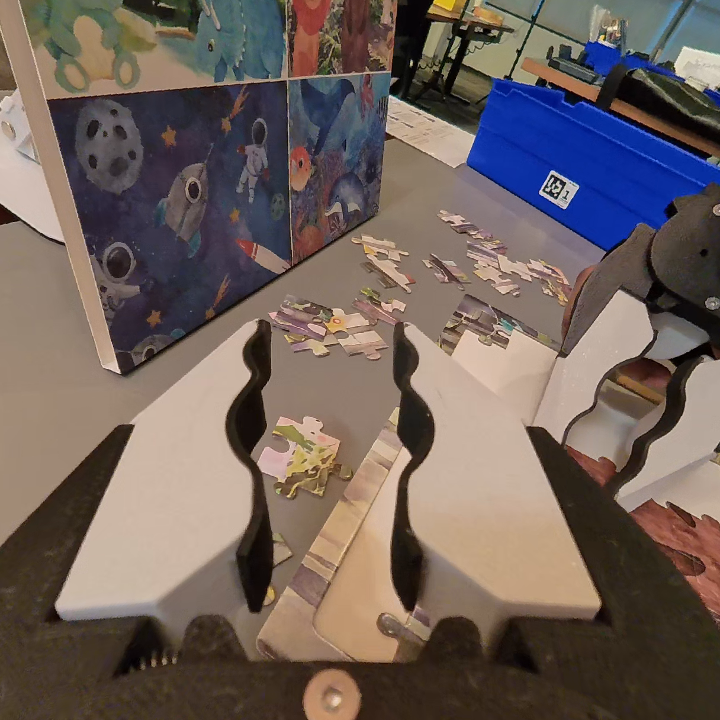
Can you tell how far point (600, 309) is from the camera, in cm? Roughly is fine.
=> I'd say 23 centimeters.
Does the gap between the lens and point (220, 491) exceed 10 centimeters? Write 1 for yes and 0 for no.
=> 0
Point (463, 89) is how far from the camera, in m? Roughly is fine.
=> Maybe 4.85 meters.
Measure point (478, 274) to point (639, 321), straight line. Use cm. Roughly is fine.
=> About 20 centimeters, straight-line.
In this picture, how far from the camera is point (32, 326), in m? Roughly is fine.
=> The depth is 0.22 meters.
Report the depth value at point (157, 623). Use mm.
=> Looks like 60 millimeters.
